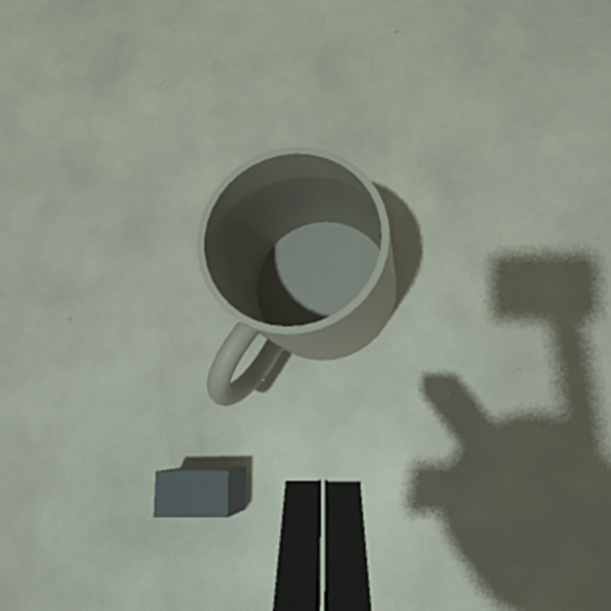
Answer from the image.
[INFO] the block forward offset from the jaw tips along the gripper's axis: 0.137 metres
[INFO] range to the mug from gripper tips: 0.218 metres
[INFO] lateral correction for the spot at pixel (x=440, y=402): right
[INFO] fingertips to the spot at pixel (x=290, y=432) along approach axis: 0.173 metres
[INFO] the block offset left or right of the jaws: left 0.058 metres
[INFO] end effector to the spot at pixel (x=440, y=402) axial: 0.172 metres
